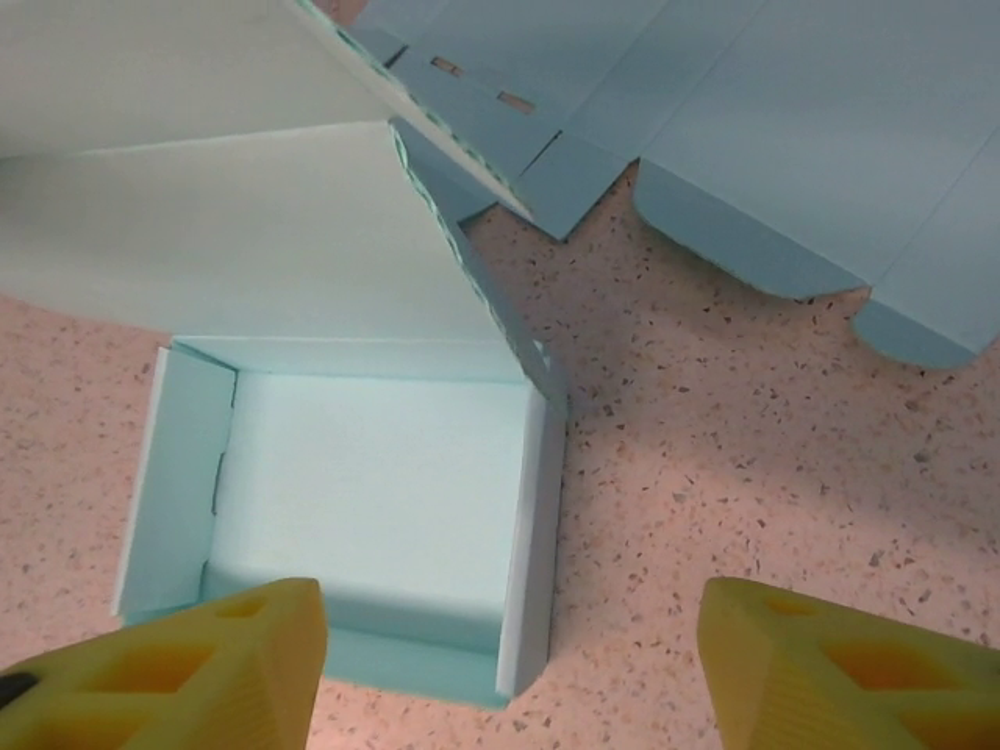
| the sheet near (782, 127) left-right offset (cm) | right 11 |
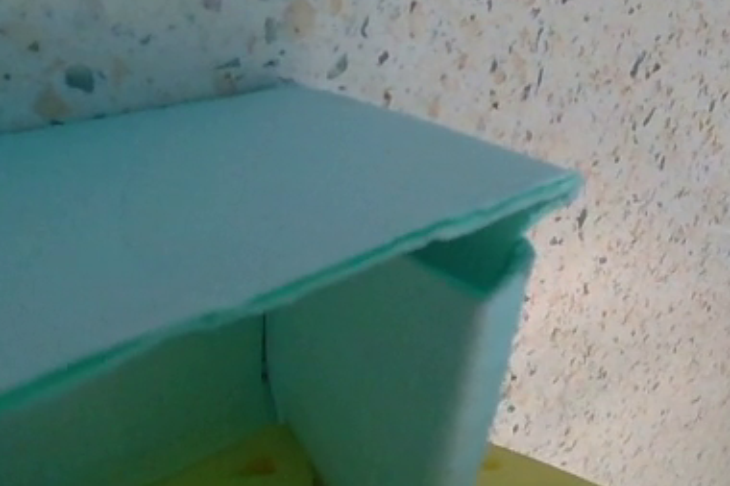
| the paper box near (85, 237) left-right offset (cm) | left 2 |
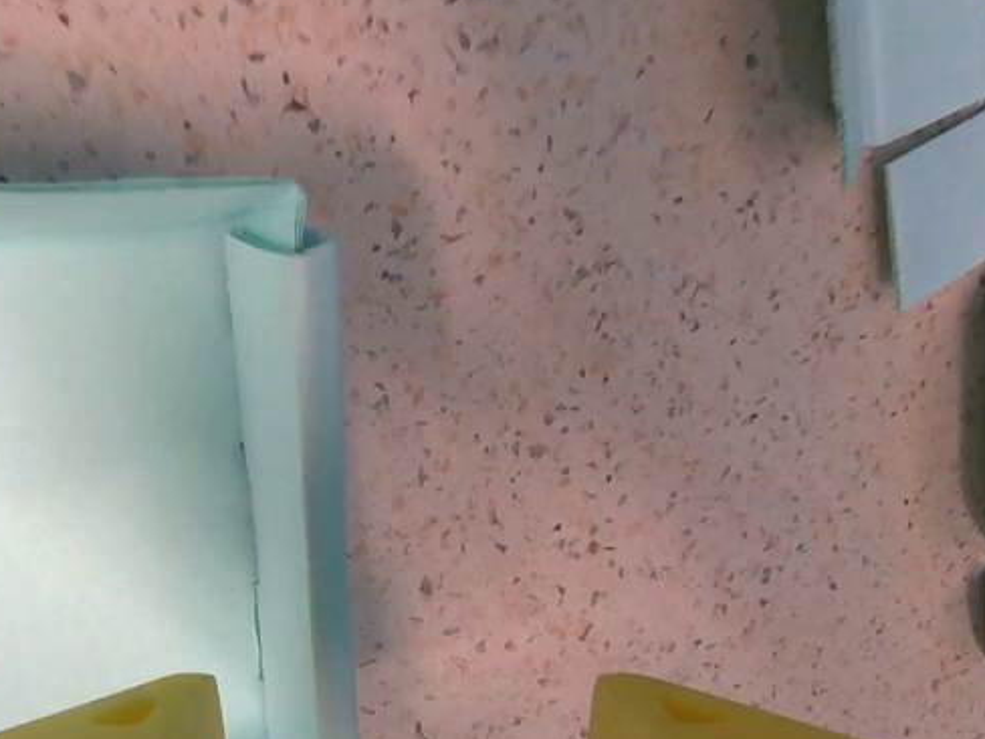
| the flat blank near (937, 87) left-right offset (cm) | right 12 |
